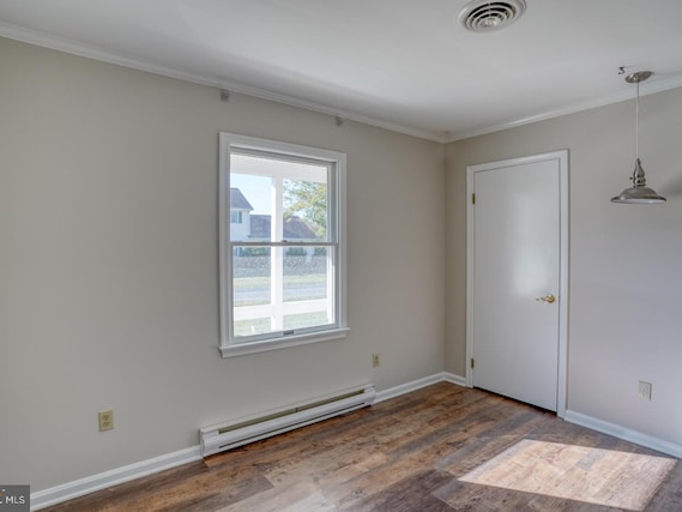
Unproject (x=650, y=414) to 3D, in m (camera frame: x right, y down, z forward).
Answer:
(2.14, 1.10, 2.75)

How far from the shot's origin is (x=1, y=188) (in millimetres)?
1875

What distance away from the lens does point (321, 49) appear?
2.16m

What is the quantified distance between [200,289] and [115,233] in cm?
60

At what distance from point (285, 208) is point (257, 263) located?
1.56ft

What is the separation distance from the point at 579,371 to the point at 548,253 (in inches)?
37.5

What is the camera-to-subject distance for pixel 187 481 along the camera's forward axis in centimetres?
223

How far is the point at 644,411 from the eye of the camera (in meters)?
2.77

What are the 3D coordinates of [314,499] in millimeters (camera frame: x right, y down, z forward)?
(-145, 1320, 2099)

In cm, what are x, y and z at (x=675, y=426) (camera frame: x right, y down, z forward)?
(222, 113, 264)

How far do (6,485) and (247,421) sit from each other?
1.28m

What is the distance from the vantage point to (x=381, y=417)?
3.13m

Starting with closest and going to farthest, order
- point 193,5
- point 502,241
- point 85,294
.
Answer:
1. point 193,5
2. point 85,294
3. point 502,241

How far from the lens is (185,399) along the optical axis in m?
2.43

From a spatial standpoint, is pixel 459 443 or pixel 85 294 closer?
pixel 85 294

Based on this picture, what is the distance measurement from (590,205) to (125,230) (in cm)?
327

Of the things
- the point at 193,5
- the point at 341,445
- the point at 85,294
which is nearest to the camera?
the point at 193,5

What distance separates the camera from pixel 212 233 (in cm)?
251

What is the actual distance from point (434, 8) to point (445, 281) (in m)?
2.74

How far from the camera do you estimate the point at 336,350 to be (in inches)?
125

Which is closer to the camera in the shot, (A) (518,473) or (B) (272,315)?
(A) (518,473)

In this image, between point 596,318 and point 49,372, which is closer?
point 49,372

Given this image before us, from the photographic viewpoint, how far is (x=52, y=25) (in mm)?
1874
